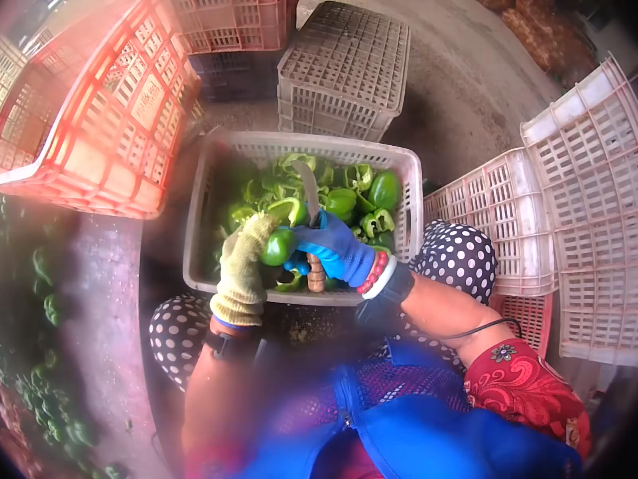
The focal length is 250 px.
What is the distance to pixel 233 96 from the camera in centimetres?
78.4

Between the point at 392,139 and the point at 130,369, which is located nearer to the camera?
the point at 130,369

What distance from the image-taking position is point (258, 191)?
54.5 cm

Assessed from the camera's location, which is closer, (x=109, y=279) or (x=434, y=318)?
(x=434, y=318)

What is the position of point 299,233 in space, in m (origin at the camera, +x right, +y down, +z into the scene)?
(-0.022, -0.007, 0.287)

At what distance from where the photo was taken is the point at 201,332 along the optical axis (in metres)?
0.299

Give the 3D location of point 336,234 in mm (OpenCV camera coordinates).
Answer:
(21, -7, 299)

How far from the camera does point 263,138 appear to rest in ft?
1.659

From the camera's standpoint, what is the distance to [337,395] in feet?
0.802

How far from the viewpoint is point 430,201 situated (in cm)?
70.7

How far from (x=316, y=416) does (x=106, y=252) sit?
49.3 cm

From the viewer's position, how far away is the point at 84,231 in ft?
1.216

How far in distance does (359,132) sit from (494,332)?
0.619 meters

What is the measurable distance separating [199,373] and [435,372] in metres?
0.296

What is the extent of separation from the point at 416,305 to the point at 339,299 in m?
0.204

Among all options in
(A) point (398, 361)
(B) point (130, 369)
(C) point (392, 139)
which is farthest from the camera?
(C) point (392, 139)

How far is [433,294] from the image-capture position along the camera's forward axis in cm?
29.7

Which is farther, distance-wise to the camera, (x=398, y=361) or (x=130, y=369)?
(x=130, y=369)

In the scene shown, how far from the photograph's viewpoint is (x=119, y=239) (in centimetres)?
37.6

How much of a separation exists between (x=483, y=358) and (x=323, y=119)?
0.682 metres

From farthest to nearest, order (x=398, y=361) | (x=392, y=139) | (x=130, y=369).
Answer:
1. (x=392, y=139)
2. (x=130, y=369)
3. (x=398, y=361)

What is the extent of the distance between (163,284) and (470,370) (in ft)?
2.290

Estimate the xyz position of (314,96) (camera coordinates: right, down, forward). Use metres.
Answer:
(-0.008, -0.371, 0.565)
